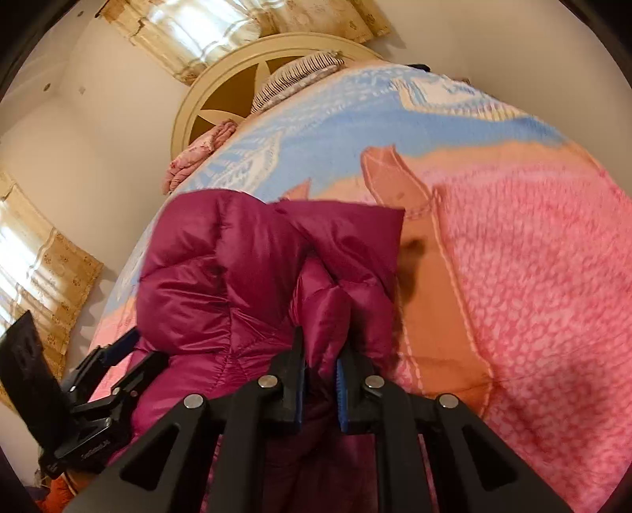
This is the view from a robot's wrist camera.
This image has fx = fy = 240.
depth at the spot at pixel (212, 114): 137.3 centimeters
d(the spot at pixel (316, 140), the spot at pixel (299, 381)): 38.4 centimeters
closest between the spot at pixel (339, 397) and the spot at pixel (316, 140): The spot at pixel (339, 397)
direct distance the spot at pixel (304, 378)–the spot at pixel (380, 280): 6.1 centimeters
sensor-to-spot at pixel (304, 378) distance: 8.3 centimeters
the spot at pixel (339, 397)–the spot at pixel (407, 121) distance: 32.0 centimeters
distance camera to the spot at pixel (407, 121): 25.8 centimeters
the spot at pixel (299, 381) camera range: 7.7 centimeters
